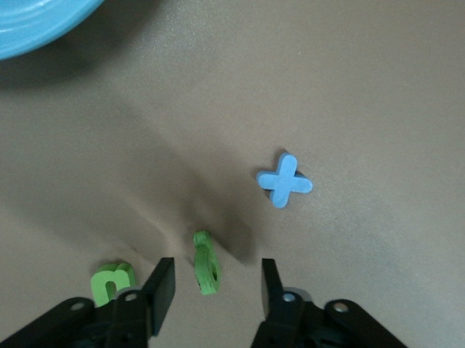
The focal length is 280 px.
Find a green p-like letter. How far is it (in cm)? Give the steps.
Pixel: (113, 277)
Edge pixels: (92, 292), (131, 266)
Apparent span = √((131 − 92)² + (292 − 266)²) = 47 px
Actual span ≈ 2.7 cm
Distance = focal length × actual span ÷ apparent span = 280 × 2.7 ÷ 47 = 16.1 cm
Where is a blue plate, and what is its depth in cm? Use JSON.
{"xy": [31, 23], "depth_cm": 12.3}
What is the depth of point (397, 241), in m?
0.17
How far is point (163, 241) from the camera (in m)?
0.17
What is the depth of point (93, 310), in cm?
10.9
